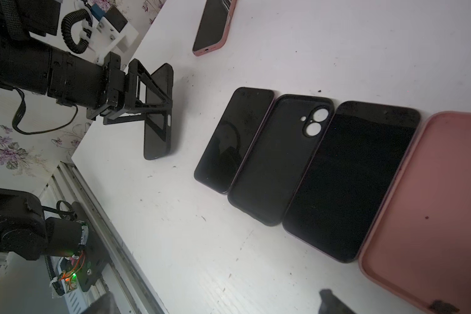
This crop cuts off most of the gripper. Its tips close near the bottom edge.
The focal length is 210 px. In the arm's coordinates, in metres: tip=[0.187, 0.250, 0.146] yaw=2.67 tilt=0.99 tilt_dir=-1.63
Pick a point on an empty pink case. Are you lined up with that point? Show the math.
Empty pink case: at (442, 220)
Going straight down, the gripper lands at: (288, 294)
Gap right in the image ≈ 0.125 m
Gap up in the image ≈ 0.052 m
Image right, in the arm's axes = (cos(yaw), sin(yaw)) = (cos(2.67), sin(2.67)) = (-0.891, 0.454)
Image up, in the arm's axes = (-sin(yaw), cos(yaw)) = (-0.454, -0.891)
Move = gap right * image right + gap up * image up = 0.125 * (-0.891, 0.454) + 0.052 * (-0.454, -0.891) = (-0.135, 0.010) m
New position = tip + move = (0.187, 0.250) + (-0.135, 0.010) = (0.052, 0.260) m
Distance to move = sqrt((-0.135)^2 + 0.010^2) = 0.135 m
Lined up (within 0.02 m)? 0.135 >= 0.02, so no
